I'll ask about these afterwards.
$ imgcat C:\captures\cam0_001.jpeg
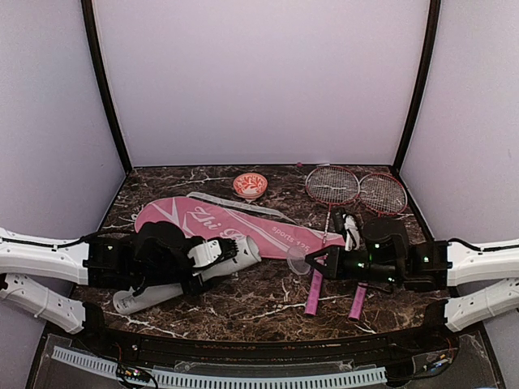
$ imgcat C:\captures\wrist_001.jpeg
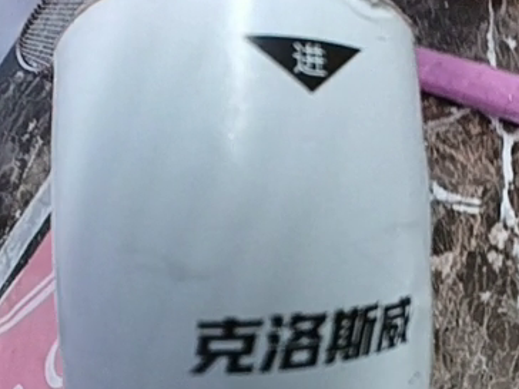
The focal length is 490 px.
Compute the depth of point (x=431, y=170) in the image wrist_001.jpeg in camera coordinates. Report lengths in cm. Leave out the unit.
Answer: 26.8
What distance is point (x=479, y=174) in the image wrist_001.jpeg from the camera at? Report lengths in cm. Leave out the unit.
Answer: 25.4
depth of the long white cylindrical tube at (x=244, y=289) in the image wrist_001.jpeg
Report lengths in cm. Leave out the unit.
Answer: 5.6
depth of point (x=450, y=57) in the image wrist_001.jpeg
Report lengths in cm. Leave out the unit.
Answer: 27.1
